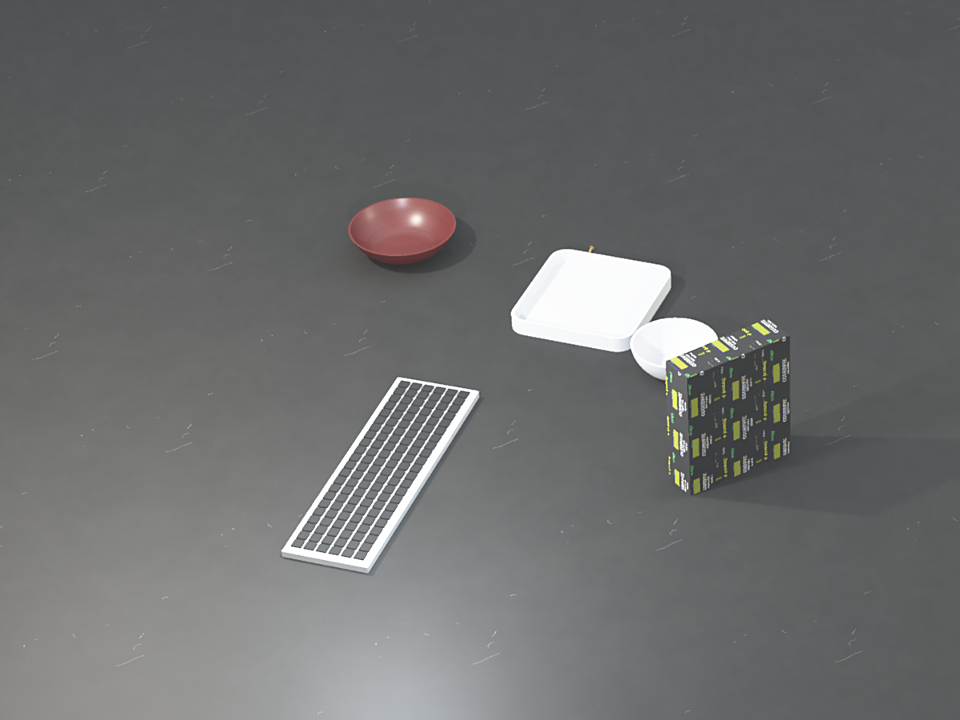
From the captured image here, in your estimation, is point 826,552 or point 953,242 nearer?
point 826,552

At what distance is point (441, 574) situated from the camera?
176.27 inches

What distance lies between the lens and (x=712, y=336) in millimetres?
4833

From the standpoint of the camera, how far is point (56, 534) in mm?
4605

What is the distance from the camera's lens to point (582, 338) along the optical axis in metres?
4.90

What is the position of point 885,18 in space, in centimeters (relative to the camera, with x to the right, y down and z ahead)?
(71.0, -60.0, 567.8)

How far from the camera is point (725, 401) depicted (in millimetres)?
4534

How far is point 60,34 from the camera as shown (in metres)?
5.81

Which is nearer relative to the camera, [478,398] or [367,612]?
[367,612]

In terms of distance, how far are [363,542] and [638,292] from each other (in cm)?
73.6

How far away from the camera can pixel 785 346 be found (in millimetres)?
4547

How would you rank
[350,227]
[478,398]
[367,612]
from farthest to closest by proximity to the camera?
[350,227] → [478,398] → [367,612]

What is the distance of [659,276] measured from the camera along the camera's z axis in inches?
198.49

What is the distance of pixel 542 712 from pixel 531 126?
148.9cm

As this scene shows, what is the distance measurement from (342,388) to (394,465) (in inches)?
9.33

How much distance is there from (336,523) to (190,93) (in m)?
1.29

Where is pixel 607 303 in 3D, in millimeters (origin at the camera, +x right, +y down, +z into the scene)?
(197, -87, 4994)
